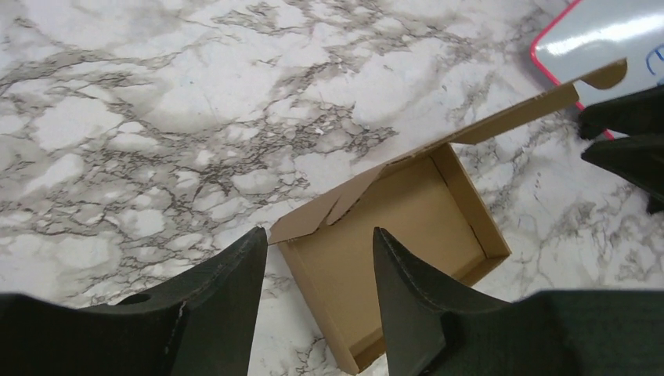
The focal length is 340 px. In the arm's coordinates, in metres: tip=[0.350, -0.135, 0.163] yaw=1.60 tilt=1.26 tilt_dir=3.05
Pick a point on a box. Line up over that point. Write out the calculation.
Box: at (413, 196)
Going straight down, the gripper lands at: (265, 275)
Offset right in the image: about 0.148 m
Offset up in the image: about 0.086 m
Image right, in the arm's axes = (cos(yaw), sin(yaw)) = (cos(1.60), sin(1.60)) = (-0.029, 1.000)
Image up, in the arm's axes = (-sin(yaw), cos(yaw)) = (-1.000, -0.029)
Move = offset right * image right + offset up * image up = 0.148 * (-0.029, 1.000) + 0.086 * (-1.000, -0.029) = (-0.090, 0.146) m
Target = tip + move = (0.350, -0.135) + (-0.090, 0.146) = (0.260, 0.011) m
Length of the move = sqrt((-0.090)^2 + 0.146^2) = 0.172 m
Lined up to begin with (within 0.02 m)? 0.172 >= 0.02, so no
